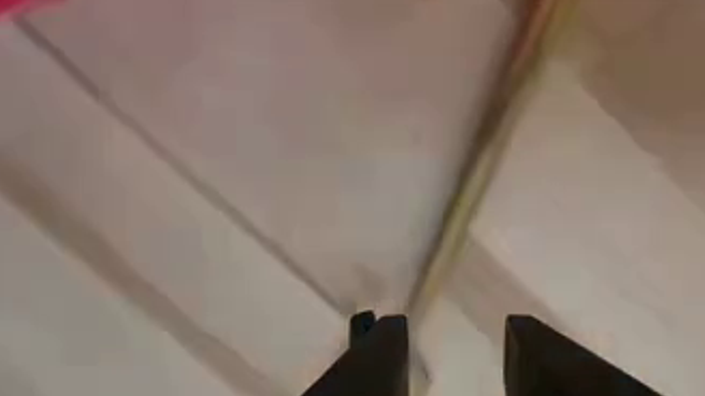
fingertips to the gold fork seen at (506, 87)	7 centimetres
